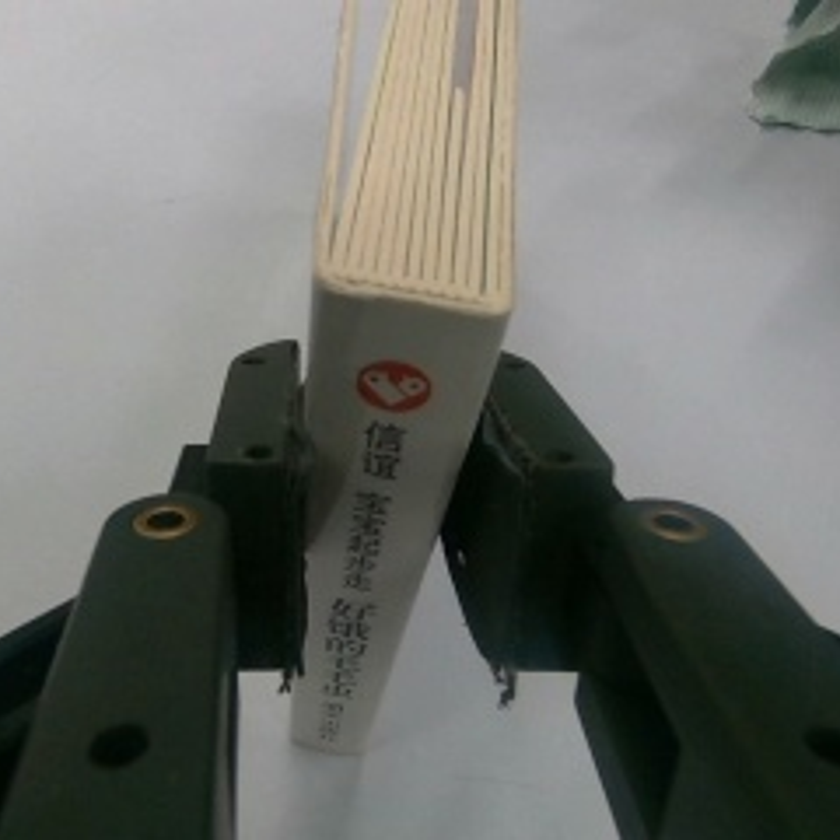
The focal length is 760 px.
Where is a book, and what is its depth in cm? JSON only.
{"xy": [414, 236], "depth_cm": 6.5}
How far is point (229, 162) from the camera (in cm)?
28.4
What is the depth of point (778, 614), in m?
0.061
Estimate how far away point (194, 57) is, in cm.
33.2
